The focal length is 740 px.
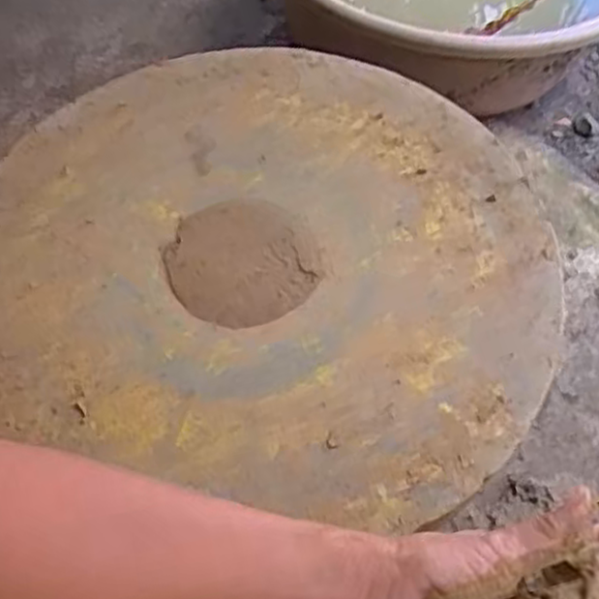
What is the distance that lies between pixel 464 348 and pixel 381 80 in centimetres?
28.4

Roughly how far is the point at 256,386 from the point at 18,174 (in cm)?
28.7

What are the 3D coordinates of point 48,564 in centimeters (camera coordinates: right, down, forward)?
(-10.9, 11.5, 30.8)

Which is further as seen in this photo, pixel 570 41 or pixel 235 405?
pixel 570 41

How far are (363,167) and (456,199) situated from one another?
8.1cm

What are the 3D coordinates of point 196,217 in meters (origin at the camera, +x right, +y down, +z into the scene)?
(-0.084, -0.066, 0.599)

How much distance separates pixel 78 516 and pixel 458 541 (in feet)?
0.548

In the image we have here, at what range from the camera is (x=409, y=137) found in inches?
25.45

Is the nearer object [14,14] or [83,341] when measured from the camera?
[83,341]

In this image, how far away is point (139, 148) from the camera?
0.632 metres

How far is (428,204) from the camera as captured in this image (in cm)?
60.7

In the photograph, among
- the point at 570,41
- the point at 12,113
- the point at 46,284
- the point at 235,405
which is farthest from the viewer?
the point at 12,113

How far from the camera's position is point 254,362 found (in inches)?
20.87

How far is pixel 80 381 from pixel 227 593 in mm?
249

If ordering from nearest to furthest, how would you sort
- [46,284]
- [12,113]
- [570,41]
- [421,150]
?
1. [46,284]
2. [421,150]
3. [570,41]
4. [12,113]

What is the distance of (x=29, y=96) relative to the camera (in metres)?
1.204

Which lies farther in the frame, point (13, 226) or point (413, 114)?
point (413, 114)

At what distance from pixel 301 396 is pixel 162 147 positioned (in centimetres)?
26.0

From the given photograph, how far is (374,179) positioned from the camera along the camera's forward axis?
62.4 centimetres

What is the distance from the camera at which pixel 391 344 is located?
0.538 m

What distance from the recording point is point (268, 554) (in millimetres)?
322

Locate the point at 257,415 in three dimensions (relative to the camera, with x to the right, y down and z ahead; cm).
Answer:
(-2.9, 8.1, 50.6)

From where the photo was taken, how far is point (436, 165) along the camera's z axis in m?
0.627
